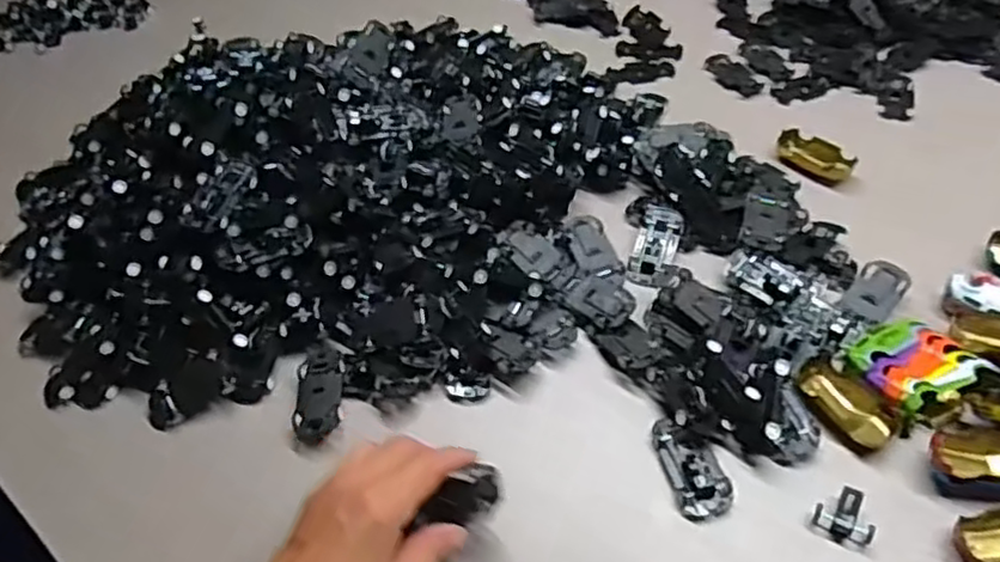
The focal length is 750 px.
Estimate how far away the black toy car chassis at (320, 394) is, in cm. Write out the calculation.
Endpoints: (321, 342), (314, 447)
True size ≈ 7.2 cm
Size in the image = √((321 − 314)² + (447 − 342)²) = 105 px
Distance = focal length × true size / size in the image = 750 × 7.2 / 105 = 51.4 cm
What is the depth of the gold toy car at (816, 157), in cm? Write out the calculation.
Endpoints: (777, 138), (851, 175)
True size ≈ 6.8 cm
Size in the image = √((851 − 777)² + (175 − 138)²) = 83 px
Distance = focal length × true size / size in the image = 750 × 6.8 / 83 = 61.4 cm
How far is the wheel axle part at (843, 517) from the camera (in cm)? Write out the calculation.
Endpoints: (810, 525), (874, 525)
True size ≈ 3.6 cm
Size in the image = 874 − 810 = 64 px
Distance = focal length × true size / size in the image = 750 × 3.6 / 64 = 42.2 cm
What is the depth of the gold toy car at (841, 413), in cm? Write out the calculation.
Endpoints: (804, 364), (888, 444)
True size ≈ 7.2 cm
Size in the image = √((888 − 804)² + (444 − 364)²) = 116 px
Distance = focal length × true size / size in the image = 750 × 7.2 / 116 = 46.6 cm
